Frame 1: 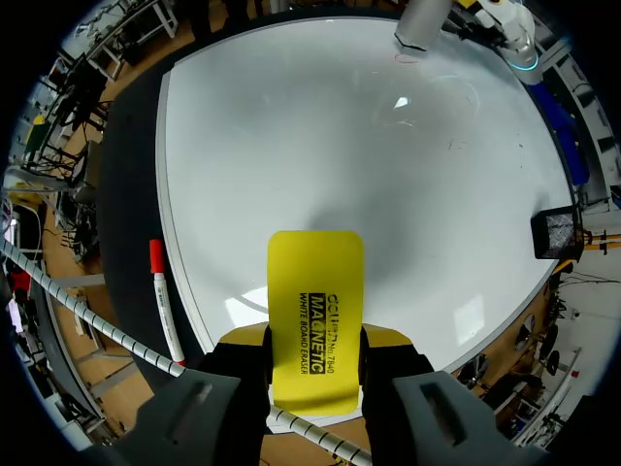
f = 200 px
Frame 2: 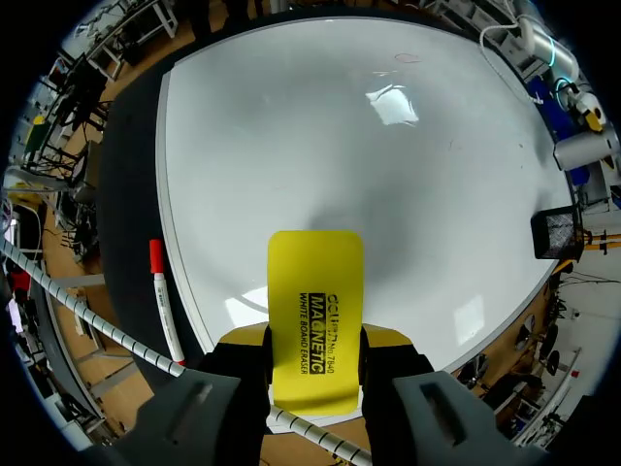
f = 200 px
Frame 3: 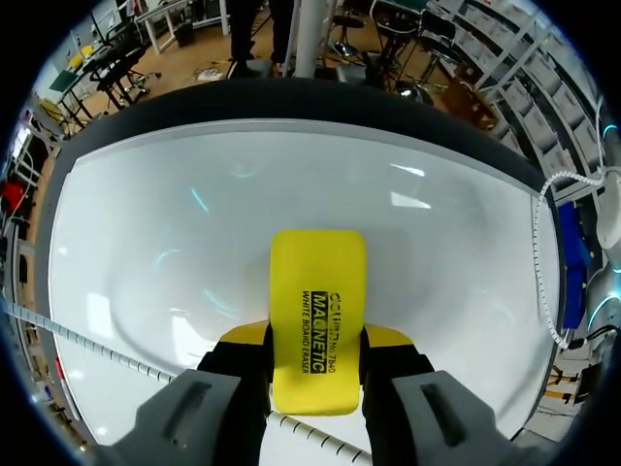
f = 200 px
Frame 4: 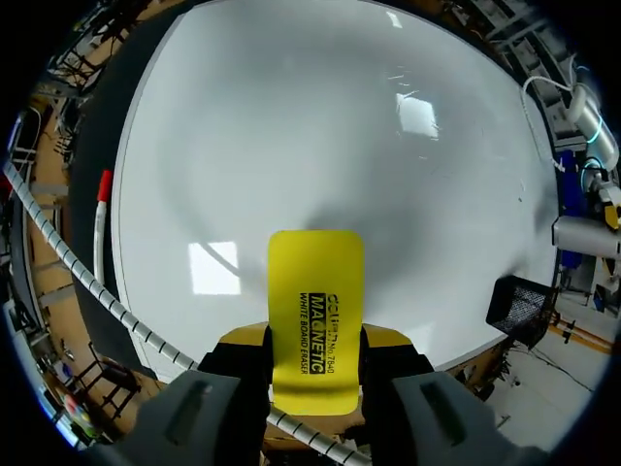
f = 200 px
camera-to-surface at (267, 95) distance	15.4 centimeters.
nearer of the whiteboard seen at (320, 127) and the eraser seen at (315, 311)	The eraser.
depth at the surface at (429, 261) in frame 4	18.5 centimeters.
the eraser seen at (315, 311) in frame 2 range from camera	8.9 centimeters.
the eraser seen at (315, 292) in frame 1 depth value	9.4 centimeters.
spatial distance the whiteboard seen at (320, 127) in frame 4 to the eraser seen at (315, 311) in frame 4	15.0 centimeters.
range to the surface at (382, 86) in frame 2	19.4 centimeters.
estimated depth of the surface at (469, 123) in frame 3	20.1 centimeters.
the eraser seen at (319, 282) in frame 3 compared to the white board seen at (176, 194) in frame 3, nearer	The eraser.
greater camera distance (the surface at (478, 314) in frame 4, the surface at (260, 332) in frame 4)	The surface at (478, 314) in frame 4.
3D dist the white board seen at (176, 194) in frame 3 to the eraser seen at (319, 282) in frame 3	12.8 centimeters.
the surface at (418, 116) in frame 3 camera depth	18.1 centimeters.
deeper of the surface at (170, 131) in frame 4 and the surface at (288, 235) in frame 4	The surface at (170, 131) in frame 4.
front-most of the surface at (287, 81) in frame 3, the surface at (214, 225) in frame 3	The surface at (214, 225) in frame 3.
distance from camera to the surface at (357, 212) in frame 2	18.4 centimeters.
